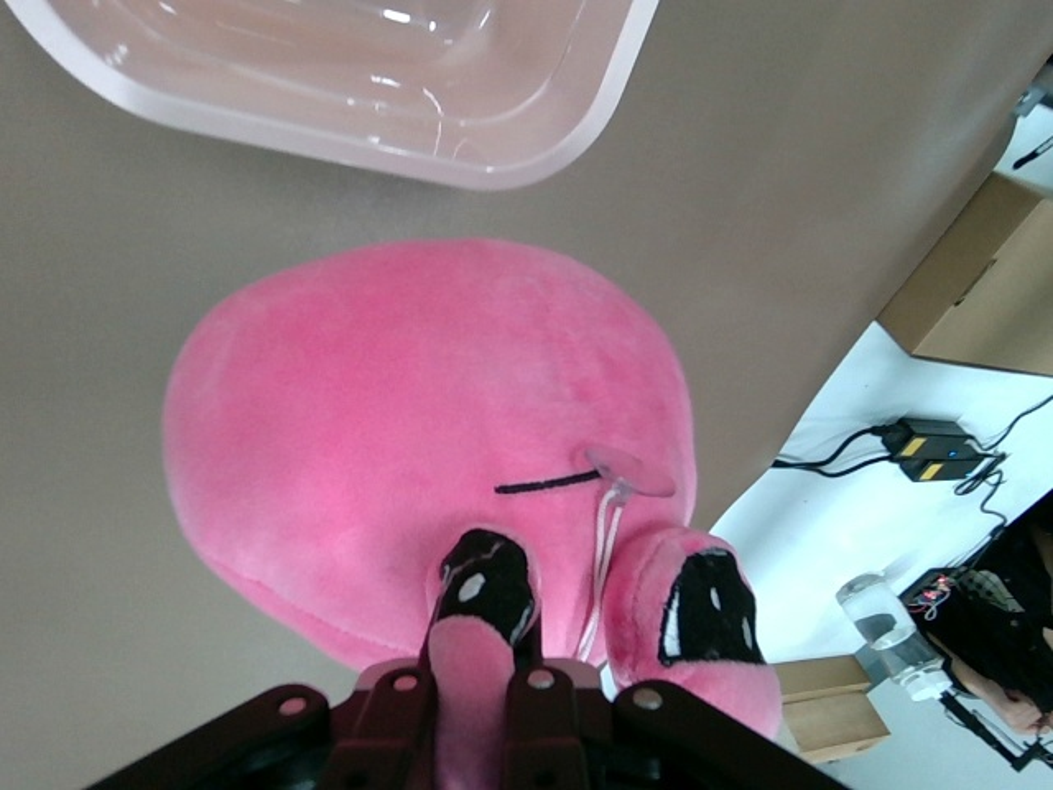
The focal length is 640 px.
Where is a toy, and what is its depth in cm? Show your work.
Position in the image: (415, 427)
Edges: (238, 590), (691, 454)
Size in the image = √((691 − 238)² + (590 − 454)²) = 473 px
Physical size ≈ 14.0 cm
Distance = focal length × physical size ÷ size in the image = 640 × 14.0 ÷ 473 = 18.9 cm
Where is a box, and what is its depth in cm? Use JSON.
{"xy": [974, 305], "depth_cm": 58.1}
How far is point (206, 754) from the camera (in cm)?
9.6
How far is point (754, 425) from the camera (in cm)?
70.8
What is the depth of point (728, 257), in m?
0.54
